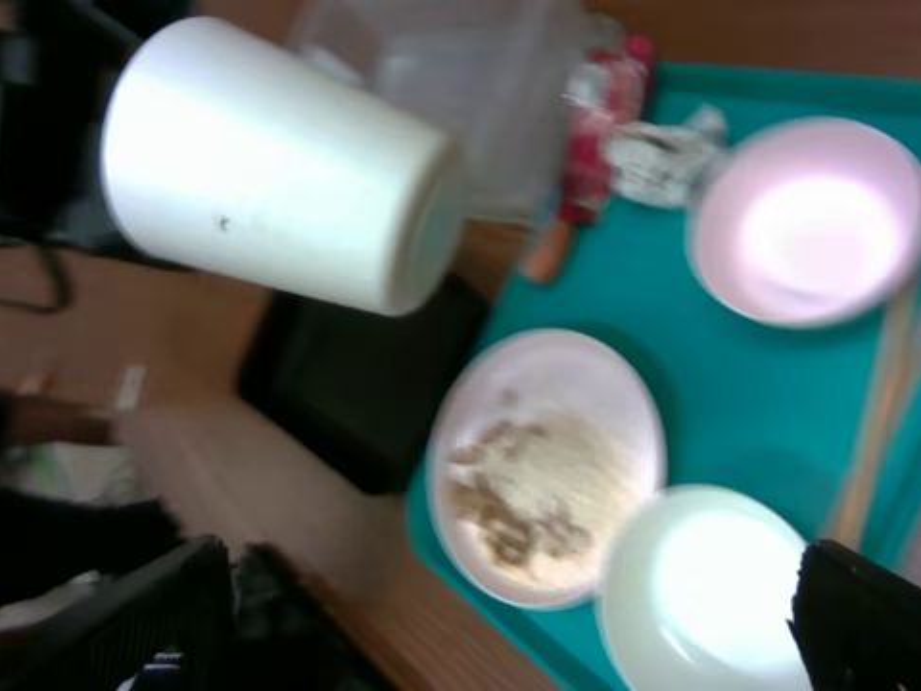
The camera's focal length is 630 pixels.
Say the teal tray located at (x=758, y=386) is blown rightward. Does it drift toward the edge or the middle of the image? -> The edge.
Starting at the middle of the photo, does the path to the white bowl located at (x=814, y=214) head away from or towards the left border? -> Away from.
